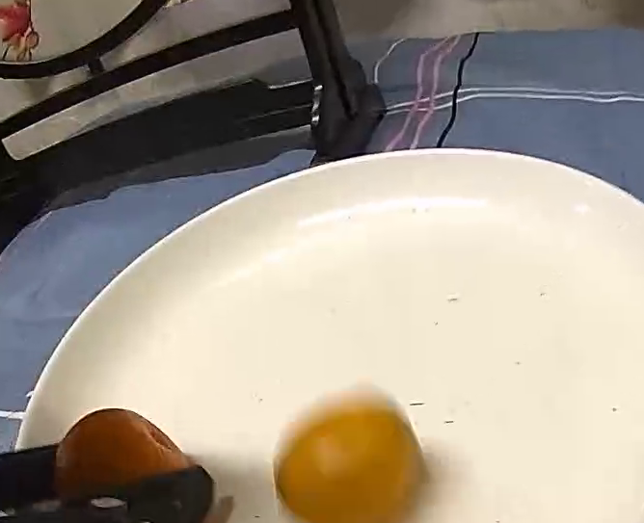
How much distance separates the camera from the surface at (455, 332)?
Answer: I'd say 22 cm.
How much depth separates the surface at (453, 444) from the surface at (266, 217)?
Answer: Estimated 12 cm.
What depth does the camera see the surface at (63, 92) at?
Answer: I'd estimate 42 cm.
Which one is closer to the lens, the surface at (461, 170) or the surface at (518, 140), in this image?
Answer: It looks like the surface at (461, 170) is nearer.
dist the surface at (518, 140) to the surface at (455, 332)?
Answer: approx 18 cm
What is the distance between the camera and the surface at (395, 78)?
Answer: Estimated at 48 cm.
